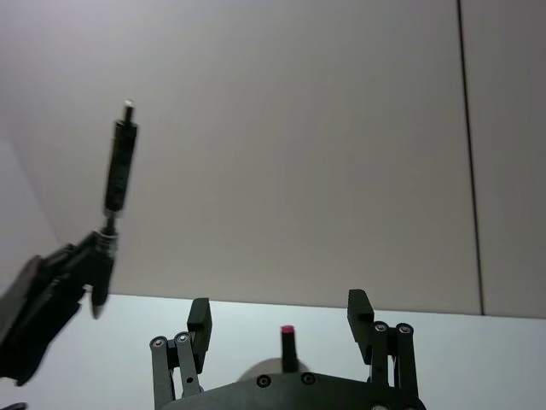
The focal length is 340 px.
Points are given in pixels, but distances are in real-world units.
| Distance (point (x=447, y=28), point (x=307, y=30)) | 0.171 metres |
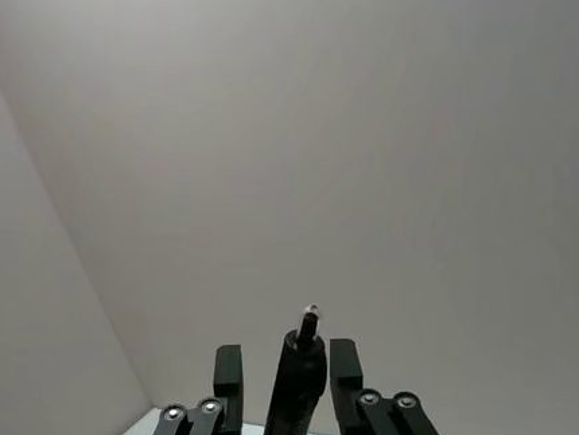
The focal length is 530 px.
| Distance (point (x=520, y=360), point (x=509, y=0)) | 0.331 metres |
